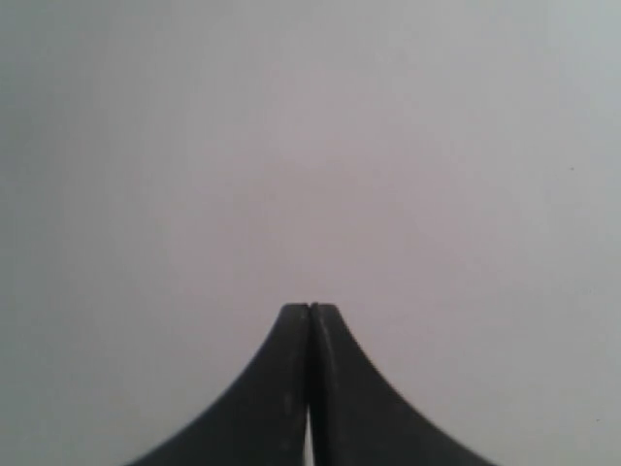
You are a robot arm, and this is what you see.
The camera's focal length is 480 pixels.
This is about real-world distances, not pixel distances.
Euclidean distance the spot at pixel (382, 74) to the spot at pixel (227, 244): 337 mm
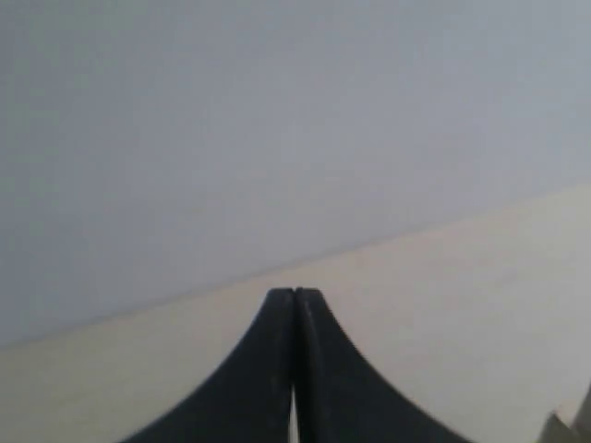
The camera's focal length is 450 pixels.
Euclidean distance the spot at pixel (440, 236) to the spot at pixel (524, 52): 303 mm
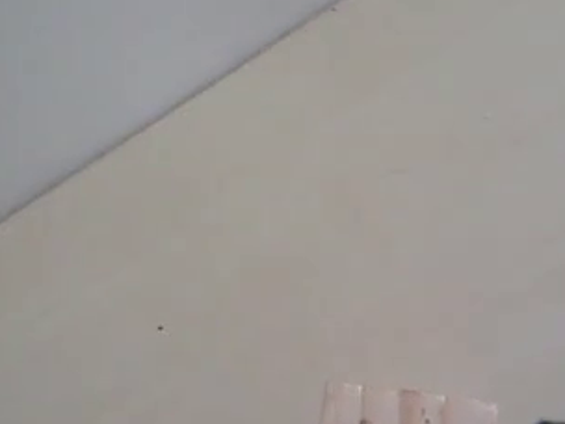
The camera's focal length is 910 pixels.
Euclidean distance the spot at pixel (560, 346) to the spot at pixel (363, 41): 151 mm
